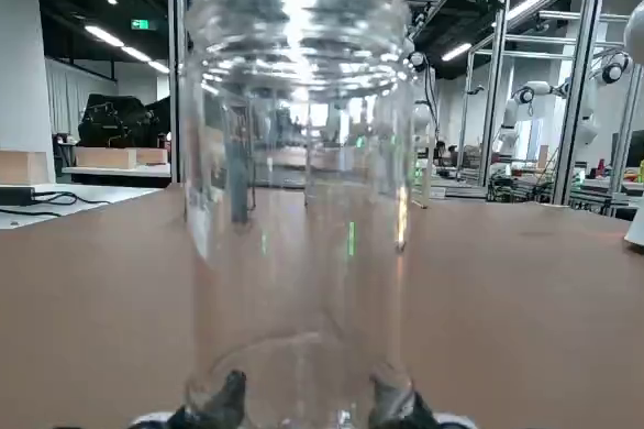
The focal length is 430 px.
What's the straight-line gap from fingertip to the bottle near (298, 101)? roughly 10.6 cm
